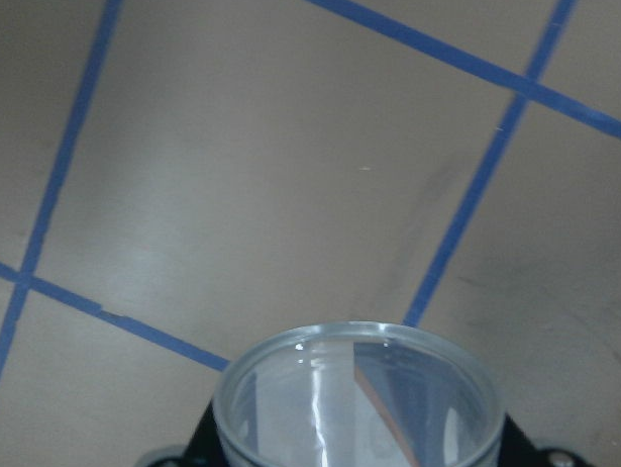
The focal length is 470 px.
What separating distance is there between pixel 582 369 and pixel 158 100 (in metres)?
0.320

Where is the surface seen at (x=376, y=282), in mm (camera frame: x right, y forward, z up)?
(42, 300, -31)

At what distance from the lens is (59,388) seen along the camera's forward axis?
323mm

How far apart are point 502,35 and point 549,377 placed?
21.6 centimetres

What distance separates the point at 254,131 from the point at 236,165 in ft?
0.077

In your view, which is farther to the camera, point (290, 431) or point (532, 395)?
point (532, 395)

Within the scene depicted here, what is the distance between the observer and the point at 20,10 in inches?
11.26

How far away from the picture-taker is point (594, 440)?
0.309 metres

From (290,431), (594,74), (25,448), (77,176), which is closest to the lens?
(290,431)

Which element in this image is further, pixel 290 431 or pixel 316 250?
pixel 316 250

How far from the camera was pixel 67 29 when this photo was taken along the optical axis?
0.939 ft

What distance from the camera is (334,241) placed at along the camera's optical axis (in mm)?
298

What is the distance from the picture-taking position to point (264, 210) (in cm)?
29.7

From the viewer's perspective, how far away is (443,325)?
11.90 inches

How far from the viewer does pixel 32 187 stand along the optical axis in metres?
0.303

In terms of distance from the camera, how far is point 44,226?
0.306 m

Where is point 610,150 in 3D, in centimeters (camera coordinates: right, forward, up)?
(18.0, 28.1, 5.0)

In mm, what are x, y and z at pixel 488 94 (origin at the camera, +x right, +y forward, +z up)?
(106, 280, 83)

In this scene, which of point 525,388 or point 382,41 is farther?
point 525,388

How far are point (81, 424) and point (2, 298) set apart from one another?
0.102 meters

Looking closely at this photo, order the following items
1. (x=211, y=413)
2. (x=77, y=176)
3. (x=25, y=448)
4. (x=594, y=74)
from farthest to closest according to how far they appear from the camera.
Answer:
1. (x=25, y=448)
2. (x=77, y=176)
3. (x=594, y=74)
4. (x=211, y=413)

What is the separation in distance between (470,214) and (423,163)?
0.043m

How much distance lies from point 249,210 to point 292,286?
0.056 metres
